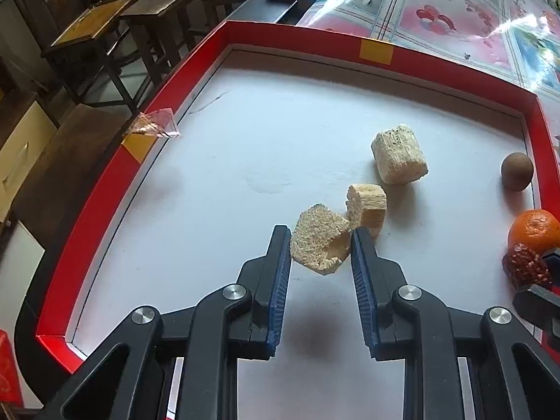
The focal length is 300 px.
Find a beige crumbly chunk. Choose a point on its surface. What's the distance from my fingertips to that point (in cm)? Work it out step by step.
Where the fingertips would meet: pixel (319, 244), depth ≈ 13.1 cm
Beige crumbly chunk: pixel (400, 162), depth ≈ 14.9 cm
Forward = object depth - fingertip depth = 14.9 - 13.1 = 1.8 cm
Right of the fingertips ≈ 4.1 cm
Down from the fingertips ≈ -3.6 cm
Straight-line distance = sqrt(forward^2 + right^2 + down^2) = sqrt(1.8^2 + 4.1^2 + (-3.6)^2) = 5.7 cm
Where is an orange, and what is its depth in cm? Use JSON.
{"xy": [537, 228], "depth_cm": 12.7}
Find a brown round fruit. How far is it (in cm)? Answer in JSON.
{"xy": [518, 166], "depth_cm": 16.2}
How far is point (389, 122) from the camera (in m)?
0.199
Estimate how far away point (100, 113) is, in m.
0.635
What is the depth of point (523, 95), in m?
0.196
